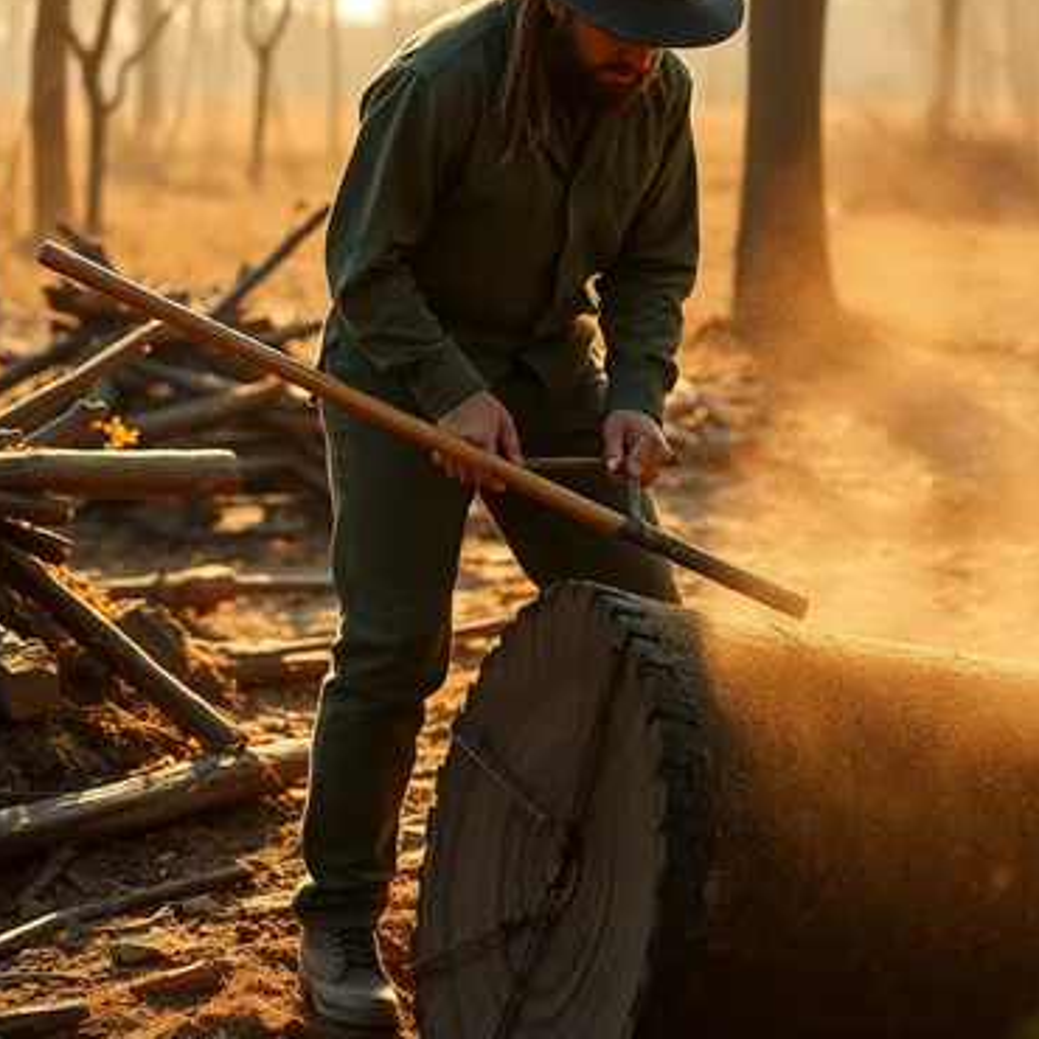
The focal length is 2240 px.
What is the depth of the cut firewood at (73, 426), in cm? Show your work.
Edges: (35, 447), (105, 402)
Physical span ≈ 24.2 cm
Span in pixels = √((105 − 35)² + (447 − 402)²) = 83 px
Distance from the camera = focal length × physical span ÷ span in pixels = 2240 × 24.2 ÷ 83 = 653.1 cm
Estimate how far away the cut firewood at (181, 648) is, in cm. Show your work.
Edges: (125, 605), (234, 705)
Physical span ≈ 41.9 cm
Span in pixels = √((234 − 125)² + (705 − 605)²) = 148 px
Distance from the camera = focal length × physical span ÷ span in pixels = 2240 × 41.9 ÷ 148 = 634.2 cm
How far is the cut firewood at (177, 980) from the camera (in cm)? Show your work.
Edges: (129, 988), (224, 974)
Physical span ≈ 19.5 cm
Span in pixels = √((224 − 129)² + (988 − 974)²) = 96 px
Distance from the camera = focal length × physical span ÷ span in pixels = 2240 × 19.5 ÷ 96 = 455.0 cm
